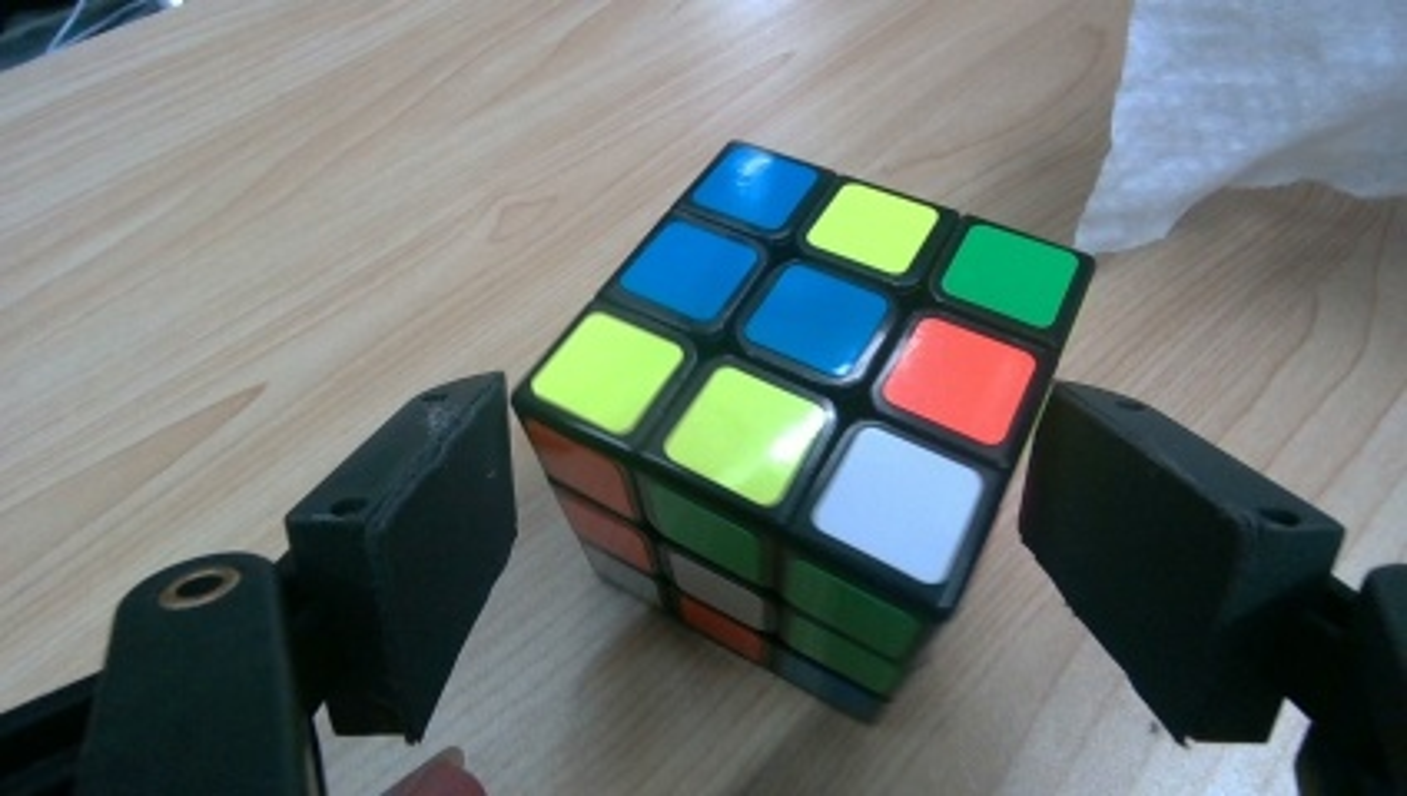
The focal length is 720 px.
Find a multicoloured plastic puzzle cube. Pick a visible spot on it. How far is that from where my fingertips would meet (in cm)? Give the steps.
Where the fingertips would meet: at (764, 446), depth ≈ 11.4 cm
Multicoloured plastic puzzle cube: at (778, 402), depth ≈ 7.4 cm
Forward = object depth - fingertip depth = 7.4 - 11.4 = -4.0 cm
Right of the fingertips ≈ -0.2 cm
Down from the fingertips ≈ -0.7 cm
Distance = sqrt(forward^2 + right^2 + down^2) = sqrt((-4.0)^2 + (-0.2)^2 + (-0.7)^2) = 4.1 cm
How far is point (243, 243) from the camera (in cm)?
19.0
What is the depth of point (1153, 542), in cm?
7.3
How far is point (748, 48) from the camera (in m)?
0.23
